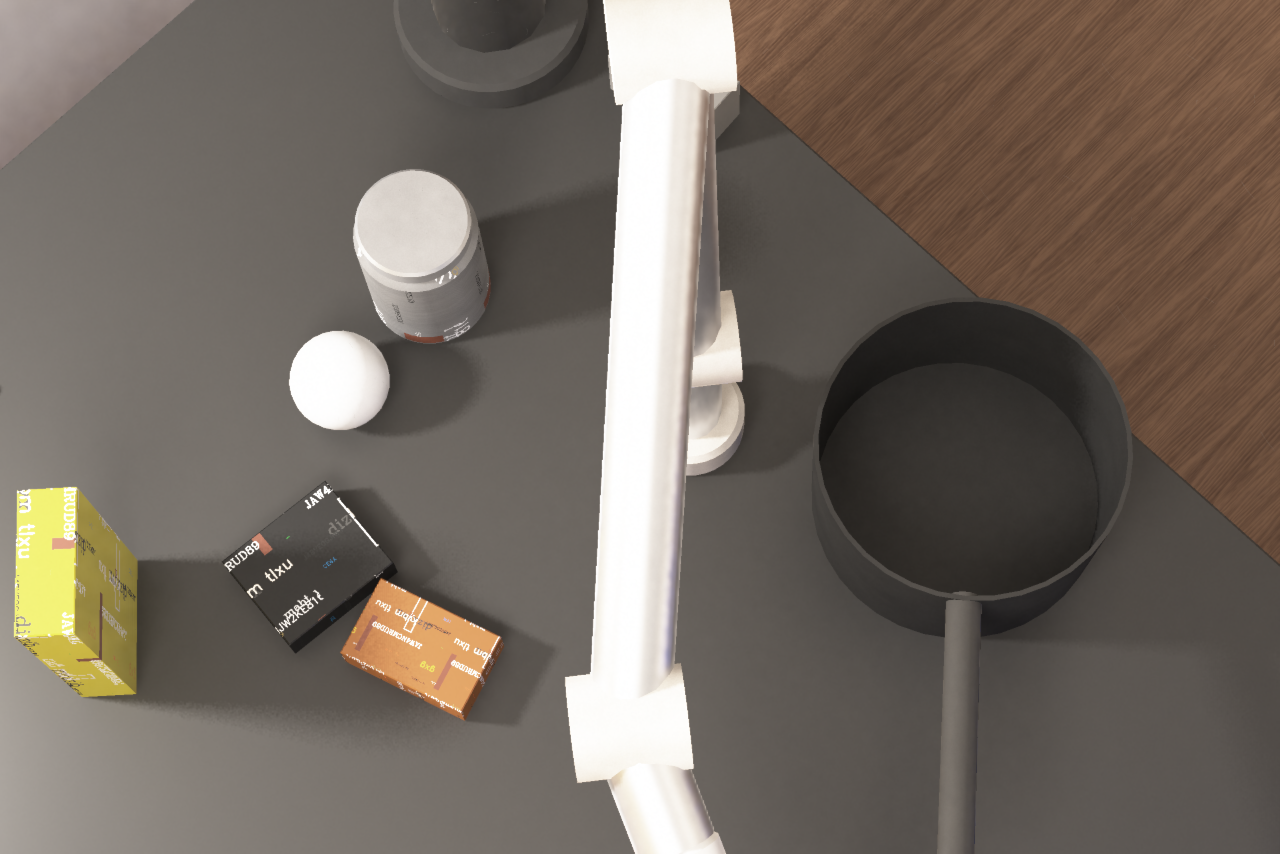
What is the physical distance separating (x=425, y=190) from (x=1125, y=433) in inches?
18.66

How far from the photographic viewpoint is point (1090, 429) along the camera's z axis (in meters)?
1.705

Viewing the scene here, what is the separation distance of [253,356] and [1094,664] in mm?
605

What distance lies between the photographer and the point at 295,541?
5.582ft

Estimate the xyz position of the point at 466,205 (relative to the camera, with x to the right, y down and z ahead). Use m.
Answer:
(-0.112, -0.143, 1.666)

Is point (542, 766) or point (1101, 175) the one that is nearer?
point (542, 766)

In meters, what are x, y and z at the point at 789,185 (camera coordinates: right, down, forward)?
(0.104, -0.169, 1.799)

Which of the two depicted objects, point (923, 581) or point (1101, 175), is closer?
point (923, 581)

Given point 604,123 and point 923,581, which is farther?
point 604,123

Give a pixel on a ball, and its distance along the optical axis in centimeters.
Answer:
(339, 380), 169.5 centimeters

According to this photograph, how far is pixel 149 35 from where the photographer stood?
7.090 feet

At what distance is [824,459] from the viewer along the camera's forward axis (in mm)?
1733

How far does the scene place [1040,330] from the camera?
1.658 meters

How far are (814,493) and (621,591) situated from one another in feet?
1.195

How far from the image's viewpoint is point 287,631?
5.522 ft

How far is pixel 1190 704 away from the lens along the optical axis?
66.14 inches

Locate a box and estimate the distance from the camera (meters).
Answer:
(75, 592), 1.542 meters

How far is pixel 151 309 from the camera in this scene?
178.3 cm

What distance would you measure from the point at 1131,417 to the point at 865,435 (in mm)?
743
